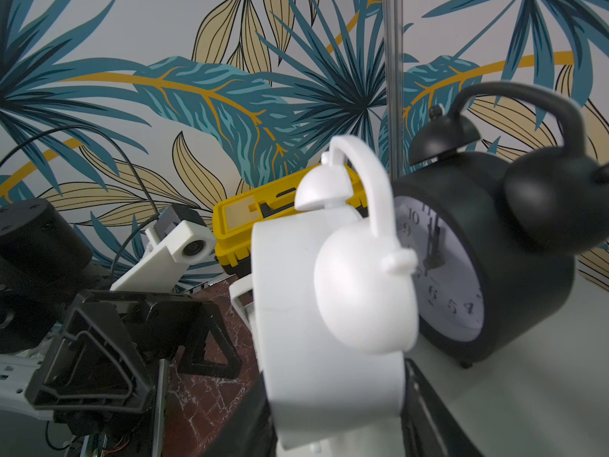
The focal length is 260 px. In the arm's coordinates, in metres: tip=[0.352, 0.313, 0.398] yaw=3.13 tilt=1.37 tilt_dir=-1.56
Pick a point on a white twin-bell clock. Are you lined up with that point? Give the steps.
White twin-bell clock: pixel (326, 336)
Where the gripper would land, going straight down: (339, 371)
Offset right in the picture ≈ -0.001 m
Offset up in the picture ≈ -0.003 m
Picture right, in the arm's axes = (cos(yaw), sin(yaw)) = (cos(3.13), sin(3.13)) = (-1.000, 0.012)
Picture up, in the arm's axes = (-sin(yaw), cos(yaw)) = (-0.012, -1.000)
Move = offset right × picture right + offset up × picture up = -0.001 × (-1.000, 0.012) + (-0.003) × (-0.012, -1.000) = (0.001, 0.003) m
Goal = tip + move = (0.352, 0.313) + (0.001, 0.003) = (0.353, 0.316) m
Distance to move = √(0.001² + 0.003²) = 0.003 m
Lined up (within 0.02 m)? 0.003 < 0.02, so yes
